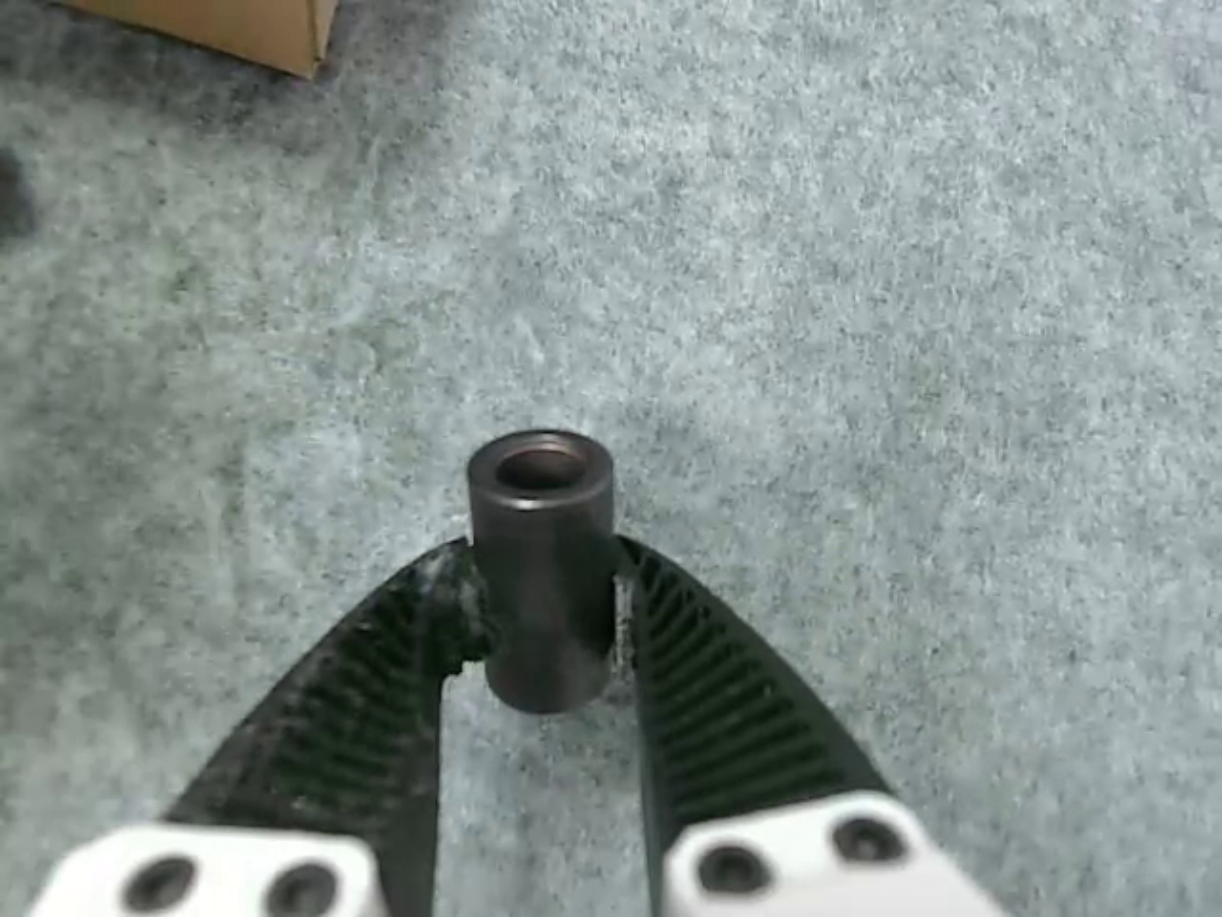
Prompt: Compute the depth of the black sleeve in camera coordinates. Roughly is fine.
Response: 114 millimeters.

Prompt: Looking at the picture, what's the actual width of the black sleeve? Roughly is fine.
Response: 19 millimeters.

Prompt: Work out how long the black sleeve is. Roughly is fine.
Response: 42 millimeters.

